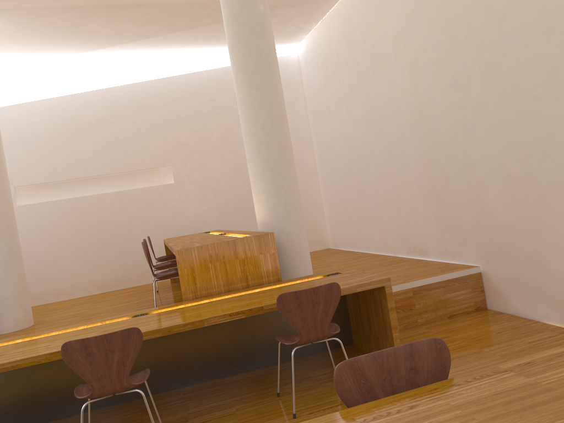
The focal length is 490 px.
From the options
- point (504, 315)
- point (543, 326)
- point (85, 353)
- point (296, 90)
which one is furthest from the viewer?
point (296, 90)

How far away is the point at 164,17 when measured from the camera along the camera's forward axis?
575 cm

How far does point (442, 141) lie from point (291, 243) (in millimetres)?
1678

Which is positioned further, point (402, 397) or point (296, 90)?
point (296, 90)

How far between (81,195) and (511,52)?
5821 mm

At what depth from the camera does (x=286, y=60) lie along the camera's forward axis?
7.67 metres

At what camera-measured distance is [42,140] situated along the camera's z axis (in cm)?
672

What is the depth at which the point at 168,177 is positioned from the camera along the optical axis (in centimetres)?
737

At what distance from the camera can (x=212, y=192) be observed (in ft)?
24.0

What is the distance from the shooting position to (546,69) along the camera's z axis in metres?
3.25

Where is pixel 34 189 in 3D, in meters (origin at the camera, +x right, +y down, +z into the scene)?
(-3.49, -0.31, 6.88)

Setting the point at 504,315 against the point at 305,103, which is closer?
the point at 504,315

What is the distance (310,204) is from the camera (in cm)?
771

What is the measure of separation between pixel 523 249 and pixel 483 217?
48 cm

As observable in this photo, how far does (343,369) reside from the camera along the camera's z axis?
1442 millimetres

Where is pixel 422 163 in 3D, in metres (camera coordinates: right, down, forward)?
(1.40, -0.47, 4.85)

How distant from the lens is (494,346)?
10.8 ft

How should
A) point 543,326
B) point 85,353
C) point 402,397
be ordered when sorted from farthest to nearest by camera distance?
point 543,326
point 85,353
point 402,397

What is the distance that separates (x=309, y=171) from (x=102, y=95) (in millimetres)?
3253

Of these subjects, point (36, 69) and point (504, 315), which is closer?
point (504, 315)

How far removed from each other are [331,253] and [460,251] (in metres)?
2.75

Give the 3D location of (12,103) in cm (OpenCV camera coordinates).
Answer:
(-372, -150, 675)

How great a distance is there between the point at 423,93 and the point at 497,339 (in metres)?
2.36
